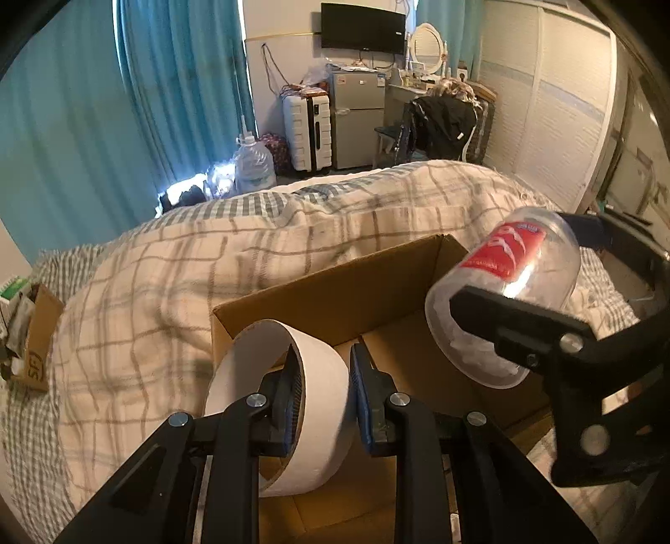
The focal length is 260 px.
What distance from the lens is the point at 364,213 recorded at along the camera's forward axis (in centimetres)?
30.4

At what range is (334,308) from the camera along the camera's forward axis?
22.9 centimetres

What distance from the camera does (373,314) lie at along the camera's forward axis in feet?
0.840

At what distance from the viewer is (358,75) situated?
135.2 centimetres

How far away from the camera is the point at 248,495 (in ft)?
0.131

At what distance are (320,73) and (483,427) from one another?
214.7 centimetres

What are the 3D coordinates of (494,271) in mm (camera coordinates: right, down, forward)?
(64, -5, 82)

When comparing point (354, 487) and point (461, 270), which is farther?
point (354, 487)

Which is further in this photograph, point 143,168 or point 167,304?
point 143,168

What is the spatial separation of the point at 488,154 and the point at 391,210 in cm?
268.5

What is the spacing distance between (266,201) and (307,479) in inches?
14.82

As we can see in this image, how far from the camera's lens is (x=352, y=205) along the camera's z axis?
32.2 centimetres

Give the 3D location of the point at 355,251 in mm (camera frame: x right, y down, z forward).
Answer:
(35, -41, 303)

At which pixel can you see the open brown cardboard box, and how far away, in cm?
[335, 288], 21.3 cm

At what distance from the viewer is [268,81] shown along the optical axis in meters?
1.504

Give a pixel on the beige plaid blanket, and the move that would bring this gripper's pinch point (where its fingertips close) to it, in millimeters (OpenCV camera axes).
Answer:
(167, 268), offset (-174, -55, 113)

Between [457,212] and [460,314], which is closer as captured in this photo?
[460,314]

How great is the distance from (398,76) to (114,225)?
7.582 ft

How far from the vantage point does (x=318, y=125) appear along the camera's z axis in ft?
5.045
